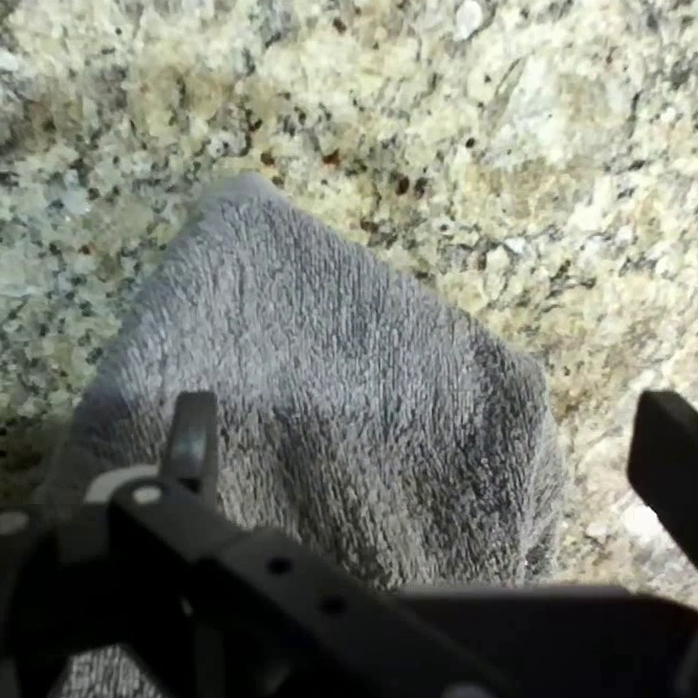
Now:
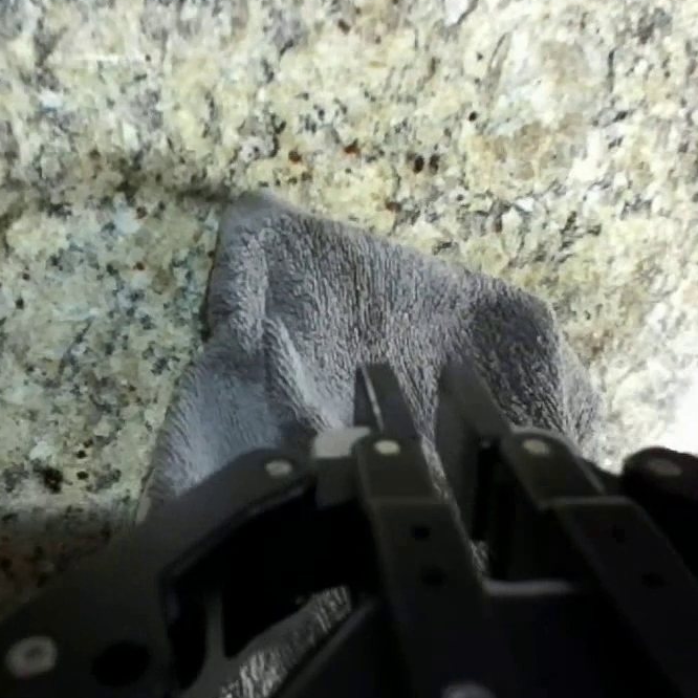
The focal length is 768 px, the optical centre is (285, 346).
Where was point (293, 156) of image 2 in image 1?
[266, 158]
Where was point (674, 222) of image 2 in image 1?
[678, 287]
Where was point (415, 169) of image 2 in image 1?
[398, 190]
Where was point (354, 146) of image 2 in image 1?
[334, 156]
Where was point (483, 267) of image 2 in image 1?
[460, 304]
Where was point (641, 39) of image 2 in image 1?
[674, 84]
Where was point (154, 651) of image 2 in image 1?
on the gripper
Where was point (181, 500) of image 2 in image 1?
on the gripper
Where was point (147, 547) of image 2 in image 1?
on the gripper
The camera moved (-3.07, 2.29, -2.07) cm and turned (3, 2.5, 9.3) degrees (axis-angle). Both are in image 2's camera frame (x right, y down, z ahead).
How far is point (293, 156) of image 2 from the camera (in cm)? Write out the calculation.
Same point in image 1: (266, 158)
Lens distortion: small
Without the rotation = (266, 158) rotated by (-3, -2.5, -9.3) degrees = (206, 208)
Shift in x = 206 − 293 = -87 px
Pixels from centre = 206 − 285 = -79 px
Depth = (focal length × move right − pixels from centre × move ahead) / shift = (768 × (-3.07) − (-79) × (-2.07)) / (-87) = (-2357.76 − 163.53) / (-87) = -2521.29 / (-87) = 29.0 cm
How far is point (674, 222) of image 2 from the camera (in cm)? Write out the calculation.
Same point in image 1: (678, 287)
Lens distortion: small
Without the rotation = (678, 287) rotated by (-3, -2.5, -9.3) degrees = (624, 270)
Shift in x = 624 − 674 = -50 px
Pixels from centre = 624 − 285 = 339 px
Depth = (focal length × move right − pixels from centre × move ahead) / shift = (768 × (-3.07) − 339 × (-2.07)) / (-50) = (-2357.76 − (-701.73)) / (-50) = -1656.03 / (-50) = 33.1 cm
